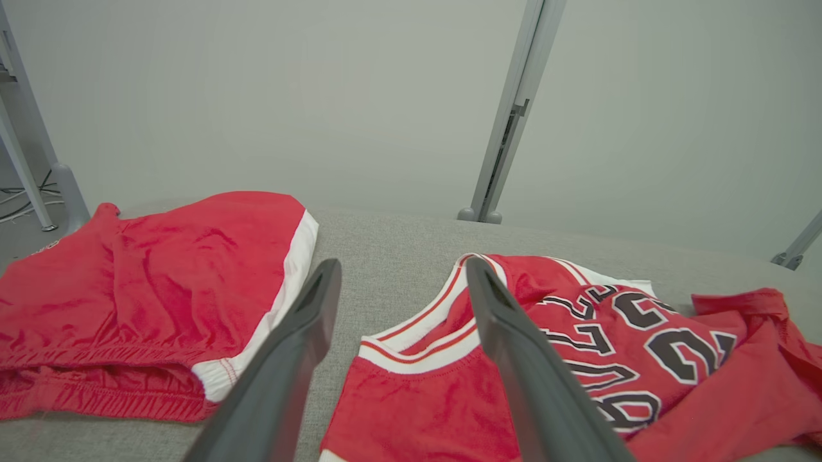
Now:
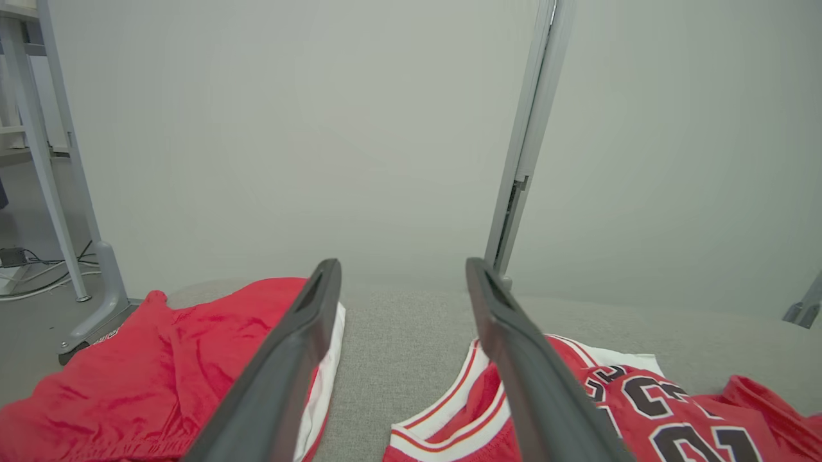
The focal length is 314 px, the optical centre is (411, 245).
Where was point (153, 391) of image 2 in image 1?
[87, 297]
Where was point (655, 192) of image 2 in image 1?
[660, 126]
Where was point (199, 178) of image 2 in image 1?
[159, 91]
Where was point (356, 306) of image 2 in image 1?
[332, 224]
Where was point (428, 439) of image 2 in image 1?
[402, 351]
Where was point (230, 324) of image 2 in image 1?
[185, 235]
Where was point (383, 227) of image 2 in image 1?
[368, 153]
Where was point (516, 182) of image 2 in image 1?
[515, 107]
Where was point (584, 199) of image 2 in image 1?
[585, 129]
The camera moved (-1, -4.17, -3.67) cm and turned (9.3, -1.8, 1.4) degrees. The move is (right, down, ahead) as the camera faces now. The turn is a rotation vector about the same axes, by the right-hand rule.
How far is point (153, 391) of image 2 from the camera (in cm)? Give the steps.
In image 1: (87, 297)
Lens distortion: too large to triangulate
Depth by eye ≈ 24.1 cm
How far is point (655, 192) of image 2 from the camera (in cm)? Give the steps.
In image 1: (660, 126)
Lens distortion: too large to triangulate
Depth by eye ≈ 73.1 cm
